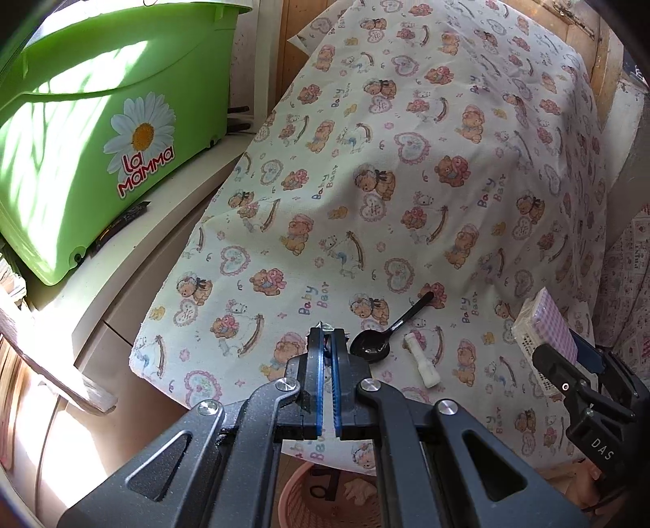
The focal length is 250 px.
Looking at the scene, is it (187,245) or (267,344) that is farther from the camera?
(187,245)

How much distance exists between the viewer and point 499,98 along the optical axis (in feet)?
0.558

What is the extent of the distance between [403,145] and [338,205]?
0.270 feet

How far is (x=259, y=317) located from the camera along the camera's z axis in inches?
8.26

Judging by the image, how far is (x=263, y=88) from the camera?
13.26 inches

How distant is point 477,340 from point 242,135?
491mm

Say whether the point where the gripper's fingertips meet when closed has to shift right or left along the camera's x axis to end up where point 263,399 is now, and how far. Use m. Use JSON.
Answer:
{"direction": "left", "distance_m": 0.019}

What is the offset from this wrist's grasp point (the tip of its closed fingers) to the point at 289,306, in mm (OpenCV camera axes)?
(-30, -3, 90)

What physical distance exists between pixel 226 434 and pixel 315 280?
0.606 feet

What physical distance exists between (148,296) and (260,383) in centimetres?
19.9

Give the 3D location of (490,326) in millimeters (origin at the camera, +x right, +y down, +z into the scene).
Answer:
(184, 61, 225)

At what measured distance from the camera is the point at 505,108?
0.554 feet

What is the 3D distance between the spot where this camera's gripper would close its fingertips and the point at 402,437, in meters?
0.080

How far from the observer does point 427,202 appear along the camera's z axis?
211 mm

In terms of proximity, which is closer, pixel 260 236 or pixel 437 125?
pixel 437 125

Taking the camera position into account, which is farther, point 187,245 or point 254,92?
point 254,92

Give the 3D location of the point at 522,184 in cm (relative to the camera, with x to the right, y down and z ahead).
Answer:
(19.3, -8.4, 17.5)

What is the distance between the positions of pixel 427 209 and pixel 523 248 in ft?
0.420

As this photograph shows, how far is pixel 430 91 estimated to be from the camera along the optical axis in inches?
7.80

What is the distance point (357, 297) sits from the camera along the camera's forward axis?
0.769ft

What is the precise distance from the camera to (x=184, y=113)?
0.825 ft

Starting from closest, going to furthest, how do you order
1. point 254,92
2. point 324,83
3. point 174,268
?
point 174,268 → point 324,83 → point 254,92

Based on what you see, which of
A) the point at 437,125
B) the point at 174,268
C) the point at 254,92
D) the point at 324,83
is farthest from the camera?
the point at 254,92

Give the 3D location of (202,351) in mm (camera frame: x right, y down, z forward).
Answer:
(-99, 66, 181)

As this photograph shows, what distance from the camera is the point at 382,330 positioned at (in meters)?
0.214

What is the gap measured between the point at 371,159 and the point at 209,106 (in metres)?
0.285

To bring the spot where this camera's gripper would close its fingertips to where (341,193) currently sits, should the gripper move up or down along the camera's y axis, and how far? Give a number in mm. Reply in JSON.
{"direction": "up", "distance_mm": 105}
